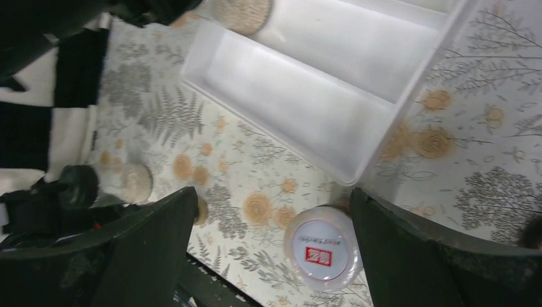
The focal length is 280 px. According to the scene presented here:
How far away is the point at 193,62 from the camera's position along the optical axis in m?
0.41

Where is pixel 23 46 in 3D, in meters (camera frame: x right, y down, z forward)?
(-0.178, -0.079, 0.195)

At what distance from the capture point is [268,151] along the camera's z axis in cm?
34.1

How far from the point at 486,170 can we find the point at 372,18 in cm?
17.8

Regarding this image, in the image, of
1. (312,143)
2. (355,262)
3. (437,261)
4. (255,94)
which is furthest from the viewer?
(255,94)

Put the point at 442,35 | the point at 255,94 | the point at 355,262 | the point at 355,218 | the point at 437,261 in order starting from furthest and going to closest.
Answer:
the point at 255,94
the point at 442,35
the point at 355,262
the point at 355,218
the point at 437,261

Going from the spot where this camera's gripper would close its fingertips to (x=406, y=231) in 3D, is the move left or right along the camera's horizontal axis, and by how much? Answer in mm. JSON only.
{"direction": "right", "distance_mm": 42}

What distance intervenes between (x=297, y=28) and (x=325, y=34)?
37 millimetres

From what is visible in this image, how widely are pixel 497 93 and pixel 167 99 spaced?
415mm

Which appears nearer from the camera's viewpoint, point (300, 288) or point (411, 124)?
point (411, 124)

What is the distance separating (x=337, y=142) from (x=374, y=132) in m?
0.04

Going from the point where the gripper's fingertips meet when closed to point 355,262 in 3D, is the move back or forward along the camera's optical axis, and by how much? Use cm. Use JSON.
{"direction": "forward", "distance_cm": 4.2}

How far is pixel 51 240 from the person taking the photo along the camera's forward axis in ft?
1.48

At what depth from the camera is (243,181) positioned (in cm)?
35.9

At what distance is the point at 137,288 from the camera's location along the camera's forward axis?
0.09 meters

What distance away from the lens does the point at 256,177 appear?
0.35 metres

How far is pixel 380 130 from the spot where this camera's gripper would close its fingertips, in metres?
0.17

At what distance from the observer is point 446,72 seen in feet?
0.81

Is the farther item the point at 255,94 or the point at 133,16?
the point at 255,94

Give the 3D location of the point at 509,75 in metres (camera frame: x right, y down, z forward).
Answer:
(0.194, -0.067, 0.225)

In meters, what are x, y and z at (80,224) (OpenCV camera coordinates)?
(-0.348, 0.122, 0.491)

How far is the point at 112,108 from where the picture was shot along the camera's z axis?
0.52 meters

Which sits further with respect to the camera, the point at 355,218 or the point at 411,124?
the point at 411,124

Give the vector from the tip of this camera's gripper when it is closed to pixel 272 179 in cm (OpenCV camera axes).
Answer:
(-0.1, 0.9, 18.7)

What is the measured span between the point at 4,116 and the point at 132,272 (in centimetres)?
54.6

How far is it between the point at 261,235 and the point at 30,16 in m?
0.29

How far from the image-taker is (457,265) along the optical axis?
0.198 feet
